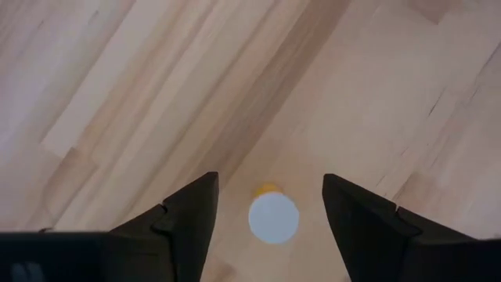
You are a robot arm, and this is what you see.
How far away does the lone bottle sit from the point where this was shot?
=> about 0.131 metres
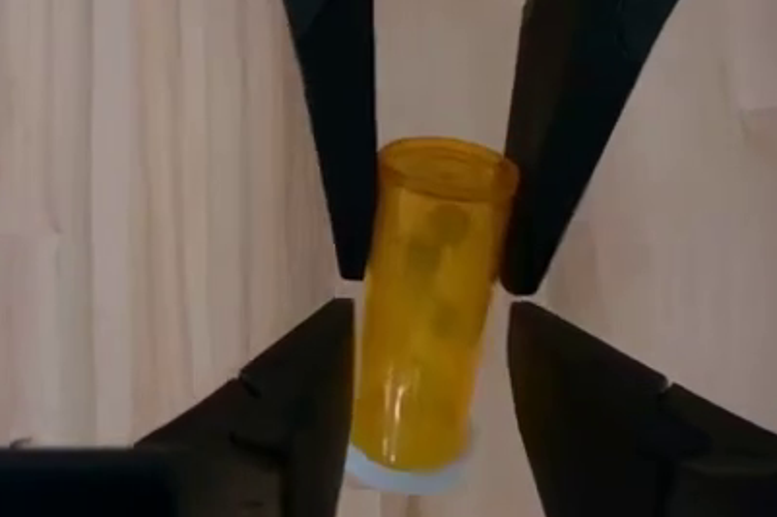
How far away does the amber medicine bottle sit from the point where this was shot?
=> about 0.097 metres
